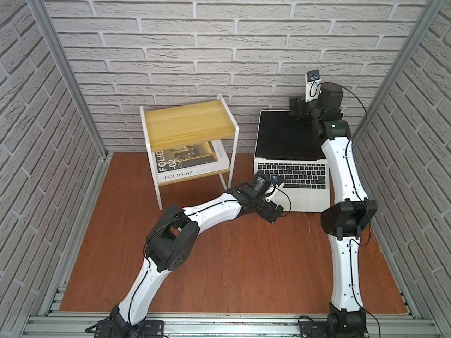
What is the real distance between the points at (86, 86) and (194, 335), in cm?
97.0
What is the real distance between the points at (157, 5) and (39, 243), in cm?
83.5
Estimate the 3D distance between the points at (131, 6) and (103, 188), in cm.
69.2
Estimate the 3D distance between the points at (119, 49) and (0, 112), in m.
0.428
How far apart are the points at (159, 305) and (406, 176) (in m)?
0.943
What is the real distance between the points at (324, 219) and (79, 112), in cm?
99.7
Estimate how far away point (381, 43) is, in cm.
87.3
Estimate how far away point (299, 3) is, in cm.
78.1
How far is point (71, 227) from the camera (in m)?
1.014
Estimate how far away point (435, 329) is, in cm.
77.8
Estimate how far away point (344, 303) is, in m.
0.659
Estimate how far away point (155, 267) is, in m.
0.582
